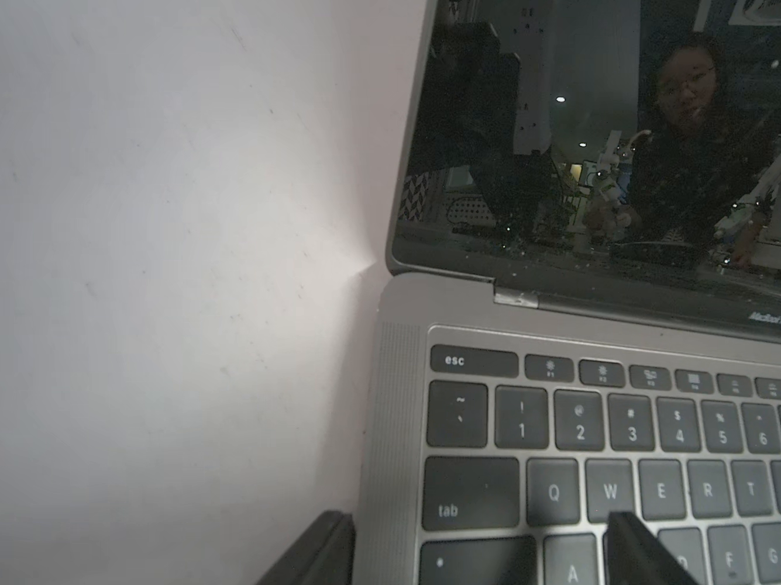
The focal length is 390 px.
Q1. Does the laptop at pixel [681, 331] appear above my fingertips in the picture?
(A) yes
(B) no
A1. A

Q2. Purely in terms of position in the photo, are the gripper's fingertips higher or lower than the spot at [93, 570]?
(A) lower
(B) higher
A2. B

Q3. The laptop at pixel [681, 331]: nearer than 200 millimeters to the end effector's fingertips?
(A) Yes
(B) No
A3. A

